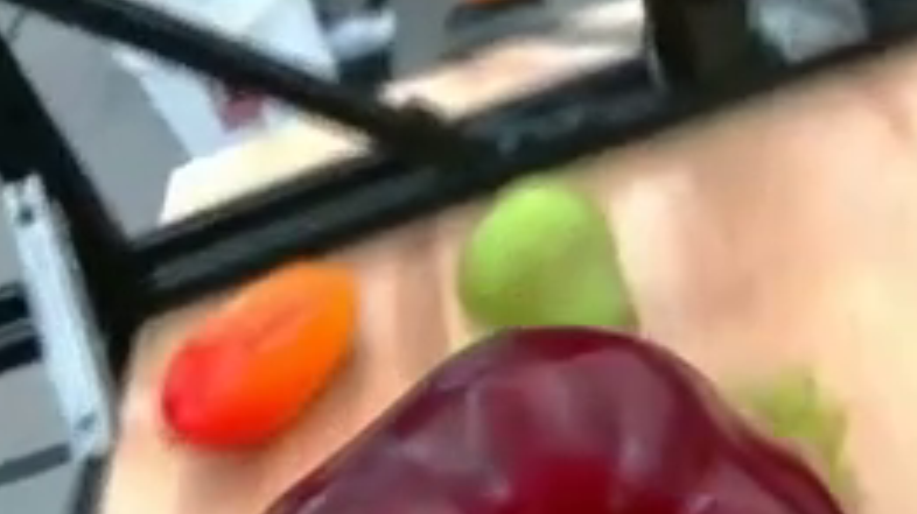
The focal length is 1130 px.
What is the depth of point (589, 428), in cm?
8.7
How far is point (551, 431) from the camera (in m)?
0.088
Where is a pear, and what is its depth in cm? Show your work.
Position in the image: (544, 270)
Edge pixels: (460, 255), (617, 255)
Size in the image = 617 - 460 = 157 px
Physical size ≈ 6.8 cm
Distance = focal length * physical size / size in the image = 1130 * 6.8 / 157 = 48.9 cm
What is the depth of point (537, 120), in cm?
62.9
